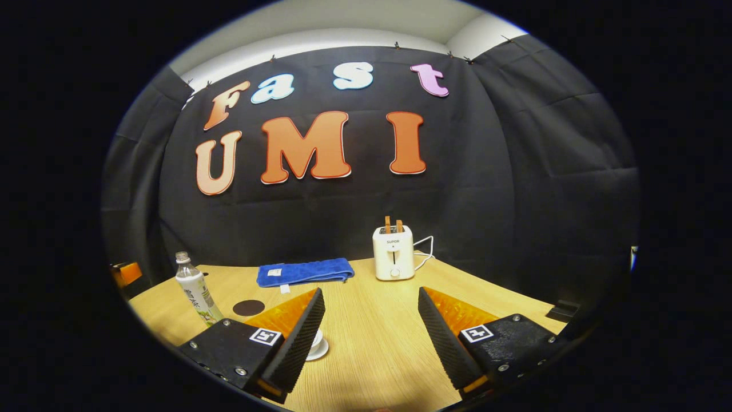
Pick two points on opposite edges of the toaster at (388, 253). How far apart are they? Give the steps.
Physical size: about 12.1 cm
Edges: (374, 254), (413, 252)
Size in pixels = sqrt((413 - 374)^2 + (254 - 252)^2) = 39 px
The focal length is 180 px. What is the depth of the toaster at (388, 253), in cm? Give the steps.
Depth = focal length * physical size / size in pixels = 180 * 12.1 / 39 = 55.8 cm
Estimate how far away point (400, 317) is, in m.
0.324
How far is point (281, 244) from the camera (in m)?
0.730
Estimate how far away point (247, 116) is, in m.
0.618
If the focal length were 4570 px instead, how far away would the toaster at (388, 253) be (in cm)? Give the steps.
Depth = focal length * physical size / size in pixels = 4570 * 12.1 / 39 = 1417.9 cm
